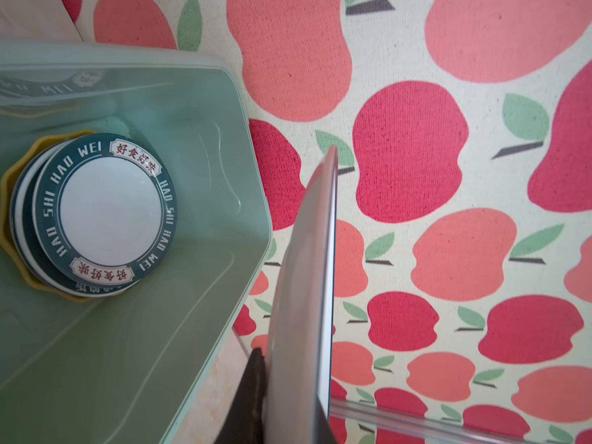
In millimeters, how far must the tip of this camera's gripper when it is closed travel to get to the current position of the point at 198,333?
199

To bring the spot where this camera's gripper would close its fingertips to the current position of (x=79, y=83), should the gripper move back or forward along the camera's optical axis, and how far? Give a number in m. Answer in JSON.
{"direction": "forward", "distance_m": 0.062}

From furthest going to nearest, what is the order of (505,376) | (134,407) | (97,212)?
(505,376)
(97,212)
(134,407)

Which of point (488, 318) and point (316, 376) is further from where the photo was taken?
point (488, 318)

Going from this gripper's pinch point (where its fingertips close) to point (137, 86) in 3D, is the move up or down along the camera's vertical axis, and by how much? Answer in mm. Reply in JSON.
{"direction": "up", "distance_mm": 167}

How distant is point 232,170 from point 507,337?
0.569 meters

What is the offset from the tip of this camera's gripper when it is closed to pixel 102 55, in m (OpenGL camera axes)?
(-0.114, 0.149, -0.052)

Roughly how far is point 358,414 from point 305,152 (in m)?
0.741

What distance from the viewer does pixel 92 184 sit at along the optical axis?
26.9 centimetres

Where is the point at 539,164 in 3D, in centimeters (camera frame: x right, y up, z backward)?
(28.4, 6.4, -31.8)

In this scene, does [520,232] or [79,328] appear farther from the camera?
[520,232]

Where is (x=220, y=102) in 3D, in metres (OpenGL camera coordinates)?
(-0.099, 0.145, -0.311)

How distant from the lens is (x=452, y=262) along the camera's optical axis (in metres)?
0.425

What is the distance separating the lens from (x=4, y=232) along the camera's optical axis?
209 mm

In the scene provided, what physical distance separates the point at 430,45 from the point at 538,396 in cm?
69.2

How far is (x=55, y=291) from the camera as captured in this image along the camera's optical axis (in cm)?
24.4

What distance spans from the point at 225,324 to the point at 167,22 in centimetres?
33.9

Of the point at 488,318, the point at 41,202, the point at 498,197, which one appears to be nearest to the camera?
the point at 41,202

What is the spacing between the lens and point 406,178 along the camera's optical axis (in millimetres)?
354

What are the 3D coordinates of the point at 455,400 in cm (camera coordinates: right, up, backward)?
(37.7, -39.9, -63.9)

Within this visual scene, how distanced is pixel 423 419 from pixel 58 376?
0.821 metres

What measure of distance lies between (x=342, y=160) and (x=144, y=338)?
31.5 cm

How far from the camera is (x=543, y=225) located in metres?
0.364

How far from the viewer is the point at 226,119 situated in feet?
1.060

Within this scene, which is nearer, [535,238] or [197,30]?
[197,30]

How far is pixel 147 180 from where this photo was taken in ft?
1.096

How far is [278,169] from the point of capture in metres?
0.377
